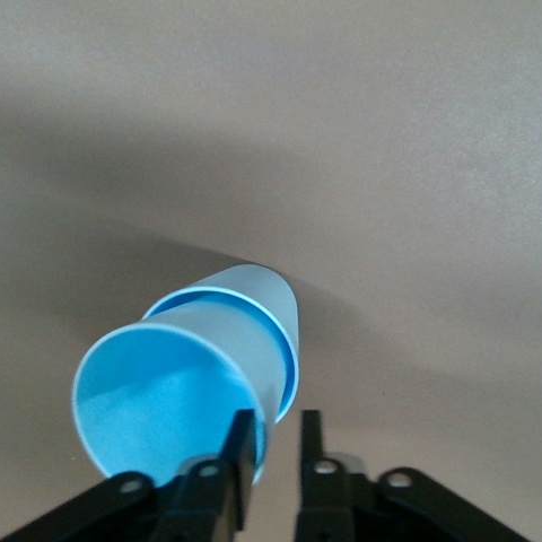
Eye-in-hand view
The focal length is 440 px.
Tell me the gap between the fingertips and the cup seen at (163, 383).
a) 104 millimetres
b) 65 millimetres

b) 65 millimetres

